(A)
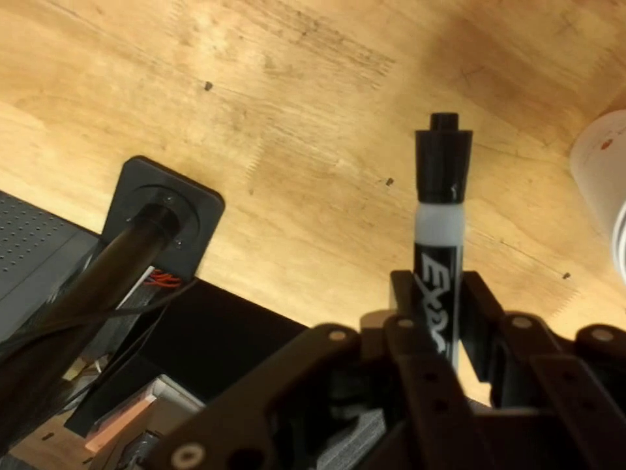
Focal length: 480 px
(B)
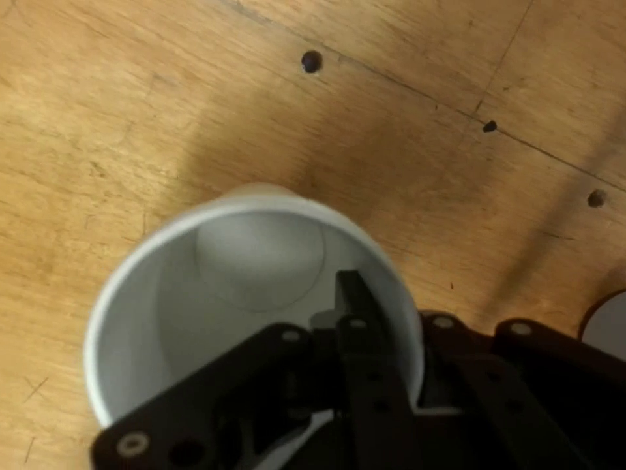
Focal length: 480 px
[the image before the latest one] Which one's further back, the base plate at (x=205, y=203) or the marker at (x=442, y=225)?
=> The base plate
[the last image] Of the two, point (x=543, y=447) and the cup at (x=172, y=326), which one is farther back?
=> The cup at (x=172, y=326)
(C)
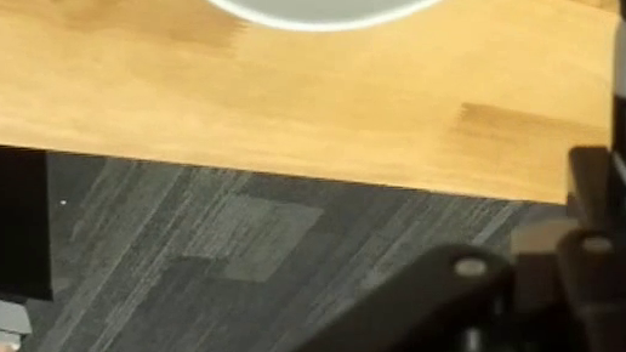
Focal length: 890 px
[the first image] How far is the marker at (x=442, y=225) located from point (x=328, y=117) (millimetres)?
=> Around 188 millimetres
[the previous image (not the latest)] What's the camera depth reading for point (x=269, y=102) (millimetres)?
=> Around 214 millimetres
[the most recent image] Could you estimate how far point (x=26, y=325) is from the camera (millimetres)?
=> Around 1179 millimetres
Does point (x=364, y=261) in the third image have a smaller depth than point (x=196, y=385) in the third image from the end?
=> No
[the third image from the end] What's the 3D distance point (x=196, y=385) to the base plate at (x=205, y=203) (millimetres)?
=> Around 805 millimetres
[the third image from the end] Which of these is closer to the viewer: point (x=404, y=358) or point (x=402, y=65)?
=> Point (x=404, y=358)
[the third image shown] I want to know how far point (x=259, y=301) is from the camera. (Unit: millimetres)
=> Around 2235 millimetres
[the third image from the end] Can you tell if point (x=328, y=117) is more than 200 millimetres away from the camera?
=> Yes
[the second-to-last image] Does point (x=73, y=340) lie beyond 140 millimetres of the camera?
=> Yes
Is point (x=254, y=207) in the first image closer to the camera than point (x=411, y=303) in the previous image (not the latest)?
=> No
